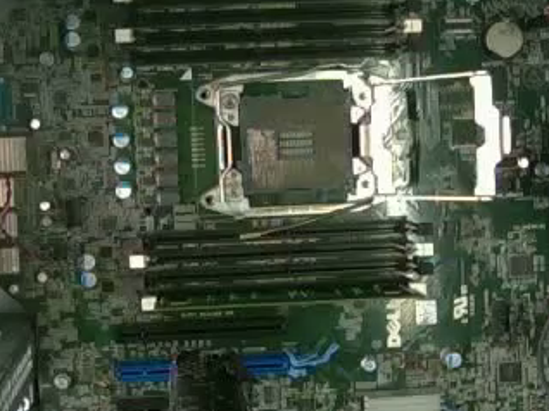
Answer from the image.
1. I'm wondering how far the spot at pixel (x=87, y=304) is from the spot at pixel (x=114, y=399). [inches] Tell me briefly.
Looks like 2.1 inches.
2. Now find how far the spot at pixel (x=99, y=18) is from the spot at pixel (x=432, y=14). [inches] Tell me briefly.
7.0 inches
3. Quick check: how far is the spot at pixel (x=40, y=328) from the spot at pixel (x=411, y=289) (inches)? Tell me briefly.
Close to 7.7 inches.
